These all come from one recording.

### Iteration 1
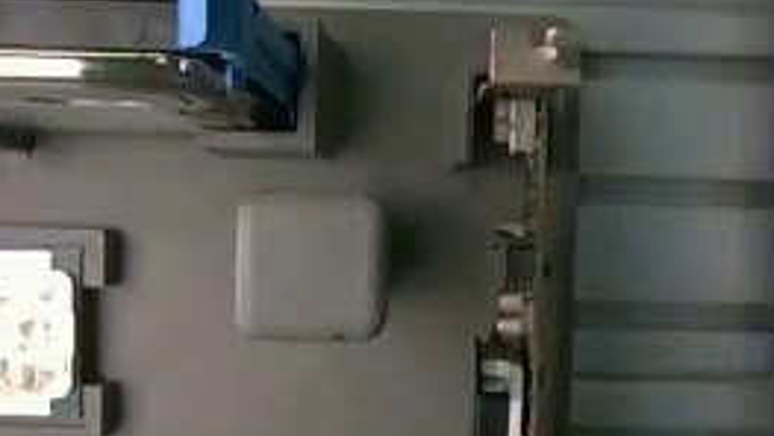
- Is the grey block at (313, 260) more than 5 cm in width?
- no
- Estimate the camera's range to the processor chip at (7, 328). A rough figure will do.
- 35 cm
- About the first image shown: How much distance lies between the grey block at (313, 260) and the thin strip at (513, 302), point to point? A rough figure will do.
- 9 cm

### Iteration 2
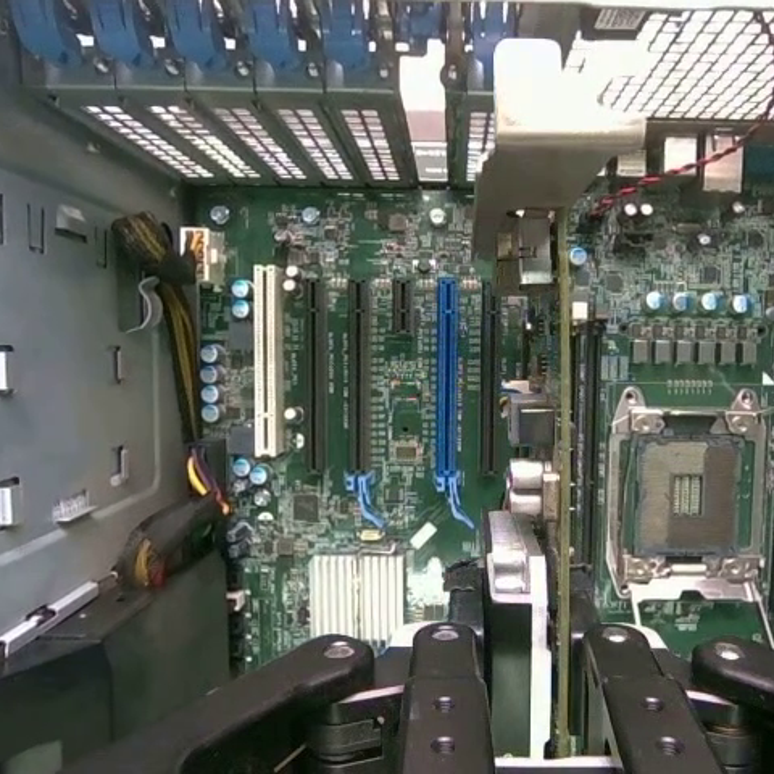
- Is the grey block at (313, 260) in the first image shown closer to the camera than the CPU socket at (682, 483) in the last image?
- yes
